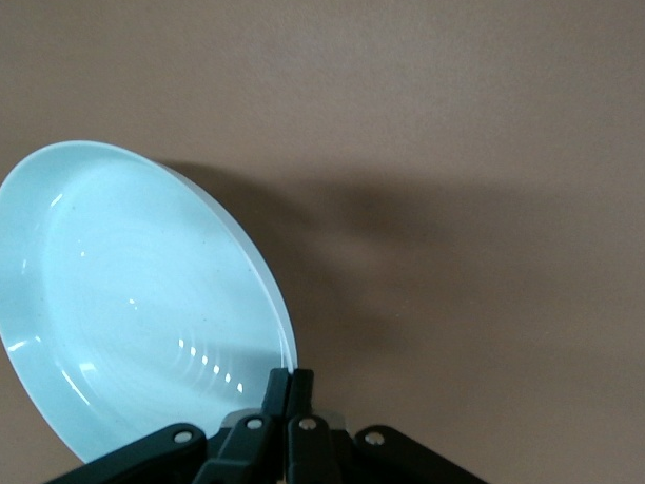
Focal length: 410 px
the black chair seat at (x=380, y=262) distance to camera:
Not found
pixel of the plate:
(x=129, y=309)
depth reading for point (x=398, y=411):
0.260 meters
